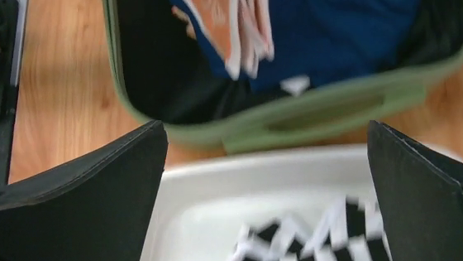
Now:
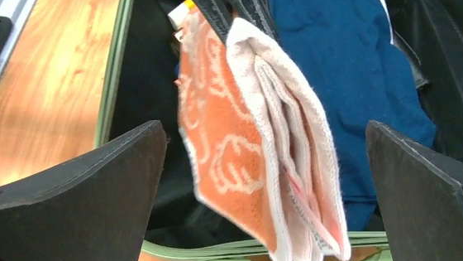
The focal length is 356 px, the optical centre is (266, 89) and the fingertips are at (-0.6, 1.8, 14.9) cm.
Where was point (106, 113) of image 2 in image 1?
[114, 55]
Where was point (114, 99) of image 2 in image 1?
[118, 39]
